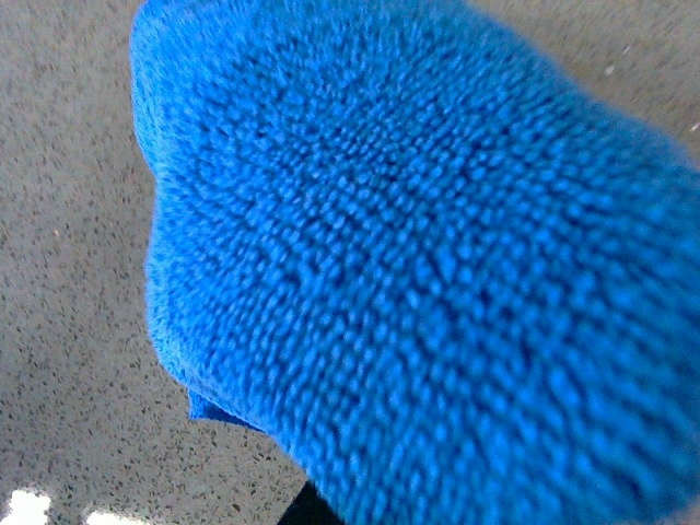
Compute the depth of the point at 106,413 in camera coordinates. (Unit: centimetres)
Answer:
22.4 cm
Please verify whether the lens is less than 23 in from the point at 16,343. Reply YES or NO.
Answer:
YES
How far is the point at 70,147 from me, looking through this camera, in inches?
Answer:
10.0 in
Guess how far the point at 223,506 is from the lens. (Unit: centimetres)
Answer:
21.0 cm
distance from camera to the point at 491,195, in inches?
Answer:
2.6 in
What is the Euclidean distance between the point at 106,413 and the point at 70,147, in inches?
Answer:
6.1 in
